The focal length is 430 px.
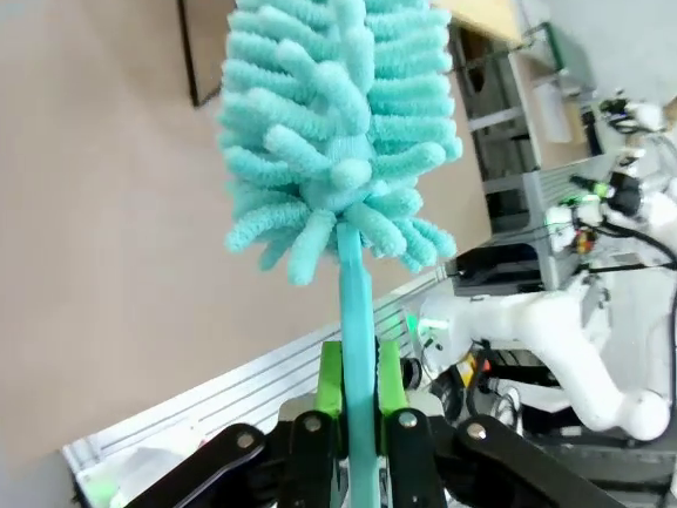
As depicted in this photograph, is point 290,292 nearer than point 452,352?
Yes

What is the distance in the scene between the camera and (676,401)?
0.678 m

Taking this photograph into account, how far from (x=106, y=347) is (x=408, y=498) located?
0.491 meters

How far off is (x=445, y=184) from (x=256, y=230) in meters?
0.929

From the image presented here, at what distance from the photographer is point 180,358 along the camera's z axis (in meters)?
0.530

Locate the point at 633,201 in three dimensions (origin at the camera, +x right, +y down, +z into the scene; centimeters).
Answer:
(62.9, -11.3, 75.4)

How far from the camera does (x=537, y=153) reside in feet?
5.840

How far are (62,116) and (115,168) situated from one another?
0.100m

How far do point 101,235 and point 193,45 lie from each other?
1.033 feet

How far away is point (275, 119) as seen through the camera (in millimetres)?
108

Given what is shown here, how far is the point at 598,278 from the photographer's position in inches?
91.92

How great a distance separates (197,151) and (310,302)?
11.64 inches

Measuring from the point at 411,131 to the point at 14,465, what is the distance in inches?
21.68

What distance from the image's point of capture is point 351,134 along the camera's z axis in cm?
11.1

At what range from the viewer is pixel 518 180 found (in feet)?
6.323

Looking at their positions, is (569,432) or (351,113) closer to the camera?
(351,113)

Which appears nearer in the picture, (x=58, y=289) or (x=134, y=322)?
(x=58, y=289)

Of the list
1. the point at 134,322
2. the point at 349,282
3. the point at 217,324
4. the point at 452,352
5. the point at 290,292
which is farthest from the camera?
the point at 452,352

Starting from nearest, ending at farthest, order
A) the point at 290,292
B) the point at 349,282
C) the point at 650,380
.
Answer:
the point at 349,282
the point at 290,292
the point at 650,380

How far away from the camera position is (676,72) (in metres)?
2.290

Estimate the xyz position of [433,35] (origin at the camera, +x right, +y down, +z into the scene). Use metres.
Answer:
(0.028, -0.065, 0.114)

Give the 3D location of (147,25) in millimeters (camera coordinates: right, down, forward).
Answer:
(-276, -329, 509)

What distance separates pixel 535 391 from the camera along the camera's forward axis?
2.093 meters
